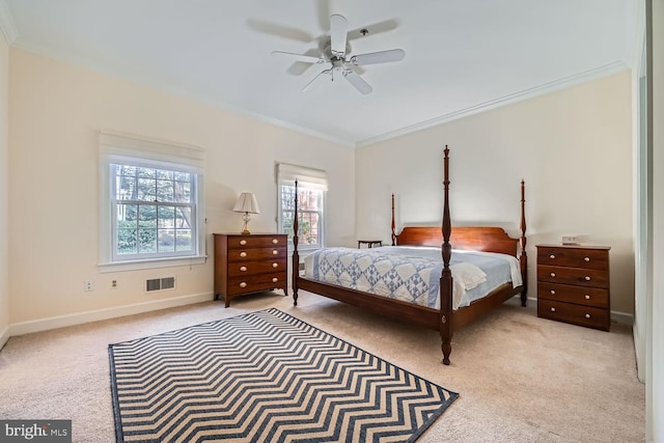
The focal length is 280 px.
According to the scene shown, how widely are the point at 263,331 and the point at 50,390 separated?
150 cm

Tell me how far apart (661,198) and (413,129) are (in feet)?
13.5

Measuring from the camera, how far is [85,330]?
2.77 metres

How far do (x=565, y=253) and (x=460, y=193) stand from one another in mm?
1674

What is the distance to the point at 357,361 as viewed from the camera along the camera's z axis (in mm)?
2174

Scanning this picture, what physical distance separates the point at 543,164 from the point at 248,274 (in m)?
4.14

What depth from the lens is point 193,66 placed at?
3.10m

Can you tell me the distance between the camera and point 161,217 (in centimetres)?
359

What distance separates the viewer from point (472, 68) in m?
3.12

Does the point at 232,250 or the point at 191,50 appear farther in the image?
the point at 232,250

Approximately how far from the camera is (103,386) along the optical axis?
1817mm

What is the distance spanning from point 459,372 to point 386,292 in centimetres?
86

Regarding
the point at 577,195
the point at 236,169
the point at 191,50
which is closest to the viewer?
the point at 191,50

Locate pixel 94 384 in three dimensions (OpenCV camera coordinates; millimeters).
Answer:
(-1575, 1082, 1841)

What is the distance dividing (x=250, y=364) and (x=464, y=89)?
3945 millimetres

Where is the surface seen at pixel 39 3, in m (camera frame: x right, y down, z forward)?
(-2.33, -1.74, 2.21)

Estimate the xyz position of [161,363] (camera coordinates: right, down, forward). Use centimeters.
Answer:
(-130, 108, 211)

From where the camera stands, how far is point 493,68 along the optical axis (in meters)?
3.12

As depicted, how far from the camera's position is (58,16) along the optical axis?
2348 millimetres

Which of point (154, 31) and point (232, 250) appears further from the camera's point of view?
point (232, 250)

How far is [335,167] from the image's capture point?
18.5 ft

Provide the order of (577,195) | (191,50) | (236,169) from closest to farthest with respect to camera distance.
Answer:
(191,50) → (577,195) → (236,169)
